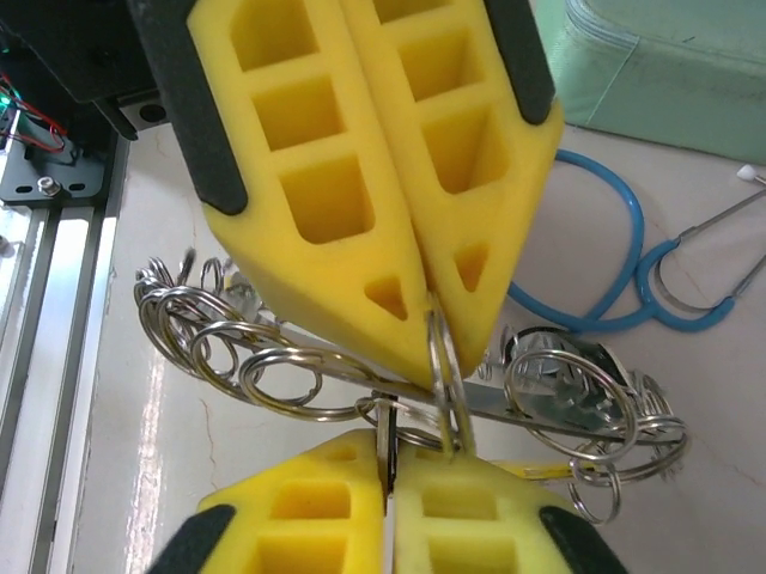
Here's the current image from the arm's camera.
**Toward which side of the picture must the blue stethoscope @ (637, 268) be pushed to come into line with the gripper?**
left

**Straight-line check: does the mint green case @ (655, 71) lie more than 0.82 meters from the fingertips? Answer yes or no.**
no

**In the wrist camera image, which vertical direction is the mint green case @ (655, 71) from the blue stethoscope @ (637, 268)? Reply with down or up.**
up

